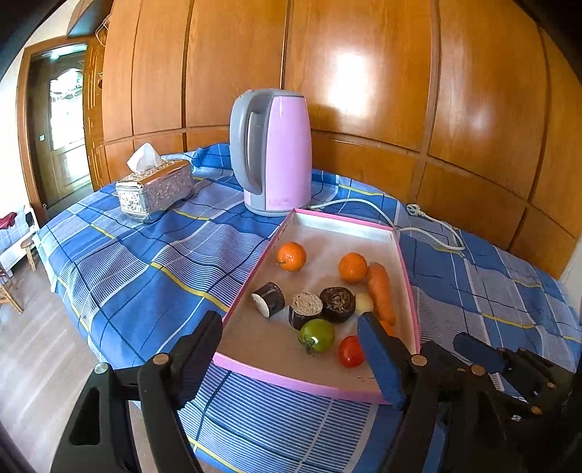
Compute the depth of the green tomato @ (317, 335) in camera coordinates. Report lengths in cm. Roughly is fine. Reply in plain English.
From the viewpoint of this photo, the green tomato @ (317, 335) is 19 centimetres away.
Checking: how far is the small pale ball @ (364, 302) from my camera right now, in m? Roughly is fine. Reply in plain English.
Relative to the camera, the small pale ball @ (364, 302) sits at a depth of 0.23 metres.
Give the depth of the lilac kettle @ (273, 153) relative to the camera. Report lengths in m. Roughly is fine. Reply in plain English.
The z-distance from the camera to the lilac kettle @ (273, 153) is 0.35 metres.
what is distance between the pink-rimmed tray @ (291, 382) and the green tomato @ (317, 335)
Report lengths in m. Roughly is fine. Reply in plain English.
The straight-line distance between the pink-rimmed tray @ (291, 382) and the green tomato @ (317, 335) is 0.05 metres.
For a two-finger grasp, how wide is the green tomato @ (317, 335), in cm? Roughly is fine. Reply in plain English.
A gripper closing on the green tomato @ (317, 335) needs an opening of about 3 centimetres.
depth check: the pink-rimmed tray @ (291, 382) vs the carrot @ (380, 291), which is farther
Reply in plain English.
Between the pink-rimmed tray @ (291, 382) and the carrot @ (380, 291), the more distant from the lens is the carrot.
